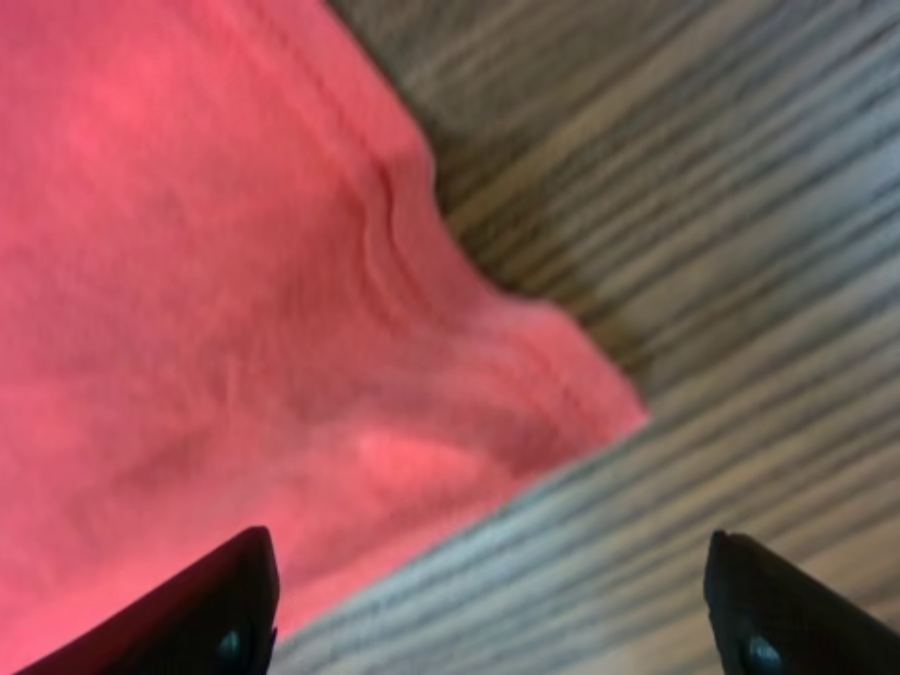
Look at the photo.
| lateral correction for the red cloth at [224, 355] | Left by 2.1 in |
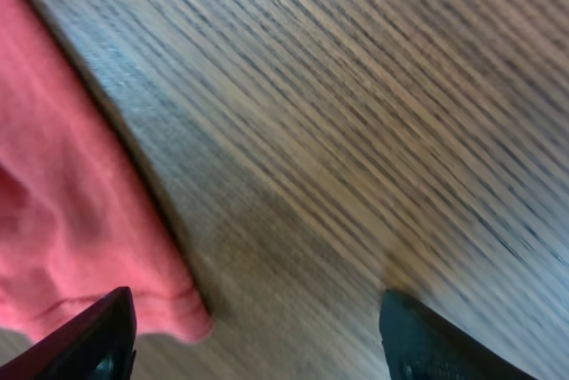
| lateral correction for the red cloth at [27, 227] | Left by 3.2 in |
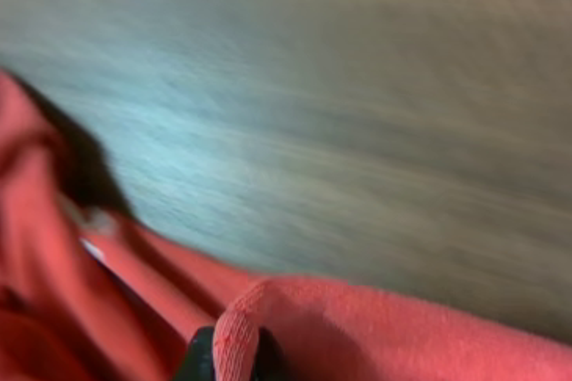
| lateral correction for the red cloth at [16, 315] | Left by 3.1 in |
